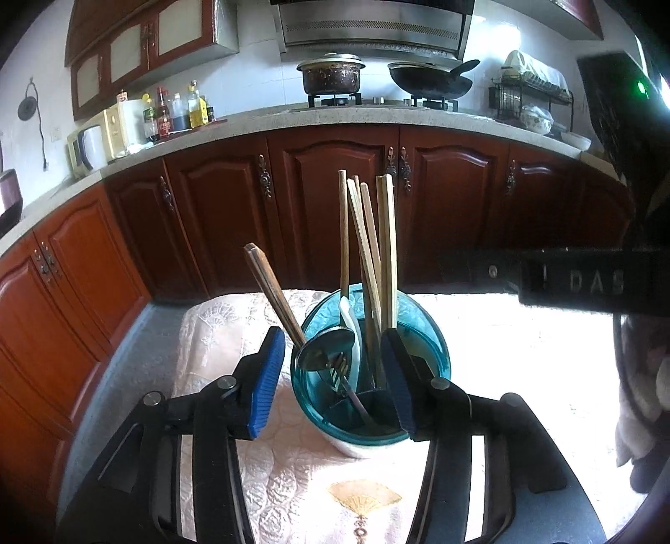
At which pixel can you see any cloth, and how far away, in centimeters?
(292, 473), 19.7 cm

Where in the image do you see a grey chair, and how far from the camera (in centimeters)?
There isn't a grey chair in this view.

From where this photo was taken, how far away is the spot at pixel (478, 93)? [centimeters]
93.9 cm.

